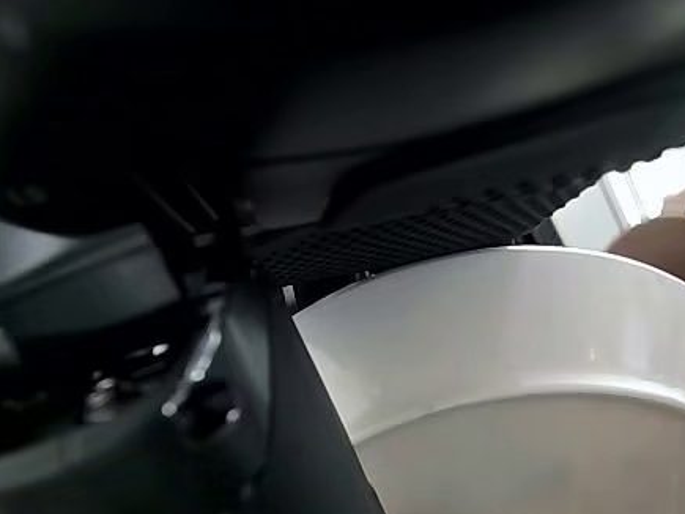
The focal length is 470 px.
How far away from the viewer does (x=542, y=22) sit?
46 mm

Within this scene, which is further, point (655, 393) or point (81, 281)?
point (655, 393)

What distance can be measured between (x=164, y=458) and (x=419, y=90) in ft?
0.148

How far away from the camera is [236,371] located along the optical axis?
0.170 feet

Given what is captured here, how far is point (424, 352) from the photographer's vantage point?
10.2cm

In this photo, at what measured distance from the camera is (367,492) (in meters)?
0.067

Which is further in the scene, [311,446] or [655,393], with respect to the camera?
[655,393]

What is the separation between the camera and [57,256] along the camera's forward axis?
0.165 feet

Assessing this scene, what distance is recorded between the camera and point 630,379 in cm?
10.2

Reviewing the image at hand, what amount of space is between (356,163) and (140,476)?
4.1cm

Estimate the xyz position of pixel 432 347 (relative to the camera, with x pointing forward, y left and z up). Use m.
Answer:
(0.102, -0.020, -0.020)

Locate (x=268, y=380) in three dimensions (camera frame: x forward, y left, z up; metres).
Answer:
(0.055, 0.009, -0.015)

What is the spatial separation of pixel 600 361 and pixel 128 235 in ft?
0.318

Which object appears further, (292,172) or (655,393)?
(655,393)

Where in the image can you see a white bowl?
(589, 456)

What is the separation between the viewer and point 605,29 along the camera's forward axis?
0.048 m

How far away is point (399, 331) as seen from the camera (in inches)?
4.15

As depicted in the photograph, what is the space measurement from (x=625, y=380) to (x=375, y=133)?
0.086m
